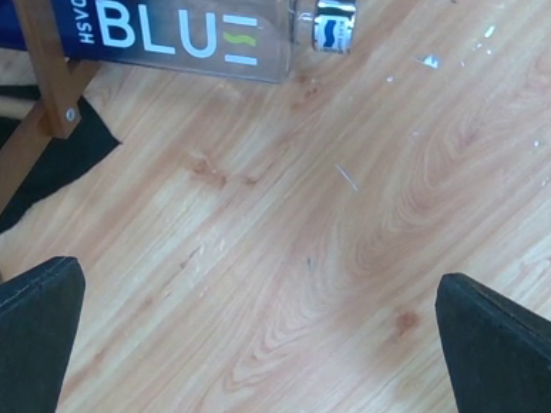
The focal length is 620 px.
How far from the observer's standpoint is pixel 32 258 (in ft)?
1.483

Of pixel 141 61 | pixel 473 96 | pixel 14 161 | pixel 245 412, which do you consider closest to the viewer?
pixel 14 161

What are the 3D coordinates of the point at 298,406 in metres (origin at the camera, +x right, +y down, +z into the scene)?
(0.016, 0.138, 0.427)

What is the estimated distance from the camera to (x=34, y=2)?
0.299 m

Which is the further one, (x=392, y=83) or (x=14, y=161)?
(x=392, y=83)

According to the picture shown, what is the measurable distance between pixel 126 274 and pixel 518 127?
0.287 meters

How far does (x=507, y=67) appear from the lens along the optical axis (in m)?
0.401

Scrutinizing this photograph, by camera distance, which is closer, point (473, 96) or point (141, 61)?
point (141, 61)

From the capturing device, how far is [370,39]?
1.356ft

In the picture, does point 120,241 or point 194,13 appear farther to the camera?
point 120,241

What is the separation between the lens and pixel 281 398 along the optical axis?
42.8 cm

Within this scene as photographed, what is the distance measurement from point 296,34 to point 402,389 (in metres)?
0.242

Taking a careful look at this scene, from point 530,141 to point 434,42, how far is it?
0.090 metres

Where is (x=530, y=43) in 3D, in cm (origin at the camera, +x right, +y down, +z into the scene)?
(16.5, -10.5, 39.8)

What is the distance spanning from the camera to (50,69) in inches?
12.80

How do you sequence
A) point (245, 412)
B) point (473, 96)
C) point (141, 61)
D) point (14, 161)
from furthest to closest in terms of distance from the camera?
point (245, 412), point (473, 96), point (141, 61), point (14, 161)

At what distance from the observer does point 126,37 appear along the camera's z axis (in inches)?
13.72

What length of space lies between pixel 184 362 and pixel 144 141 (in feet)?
0.525

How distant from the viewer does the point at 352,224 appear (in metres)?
0.418

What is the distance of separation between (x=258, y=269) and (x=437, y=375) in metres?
0.139

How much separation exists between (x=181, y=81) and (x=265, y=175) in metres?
0.090

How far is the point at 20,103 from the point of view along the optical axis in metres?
0.352

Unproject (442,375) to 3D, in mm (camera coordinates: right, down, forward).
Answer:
(111, 112, 412)
